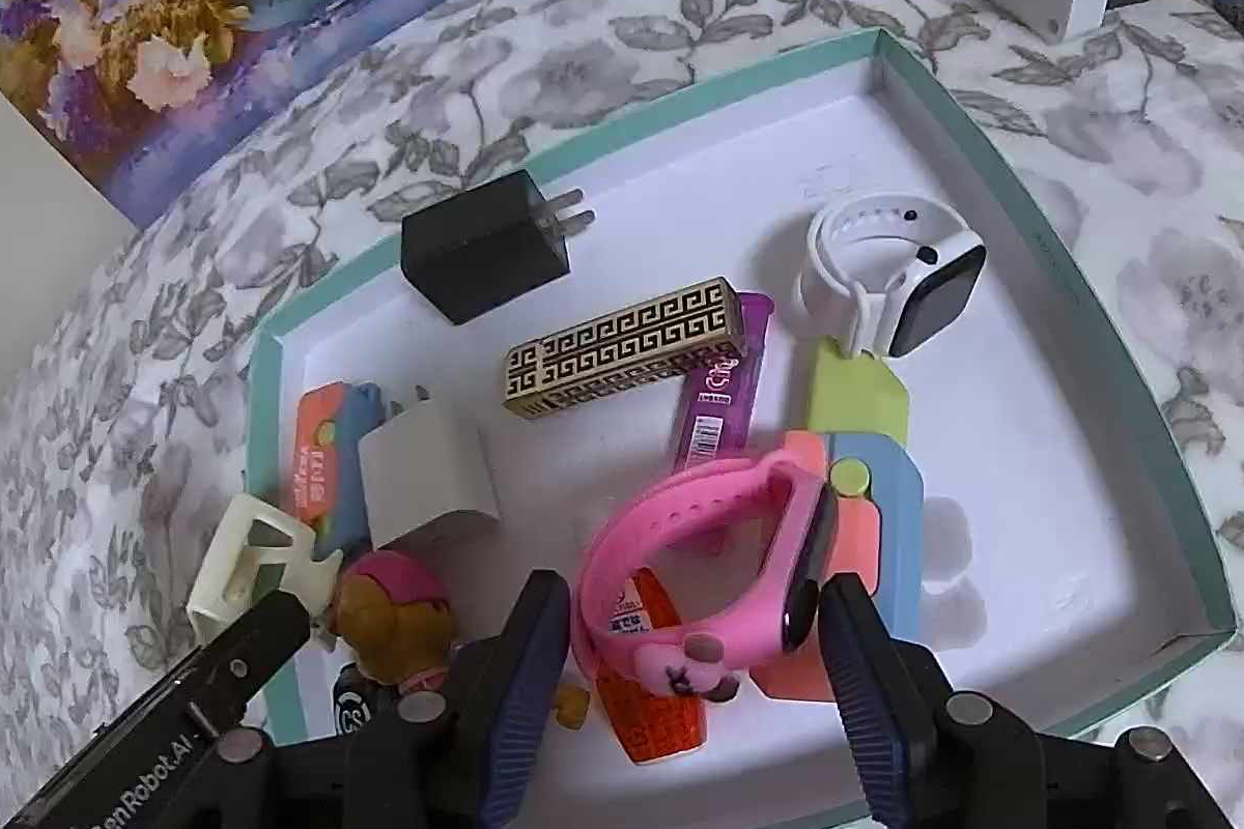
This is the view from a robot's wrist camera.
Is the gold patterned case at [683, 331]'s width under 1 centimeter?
No.
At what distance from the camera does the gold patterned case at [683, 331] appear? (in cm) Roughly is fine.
Approx. 18 centimeters.
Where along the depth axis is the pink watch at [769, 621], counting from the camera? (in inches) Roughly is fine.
Approx. 4 inches.
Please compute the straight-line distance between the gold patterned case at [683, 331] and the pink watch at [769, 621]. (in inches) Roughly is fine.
Approx. 4 inches.
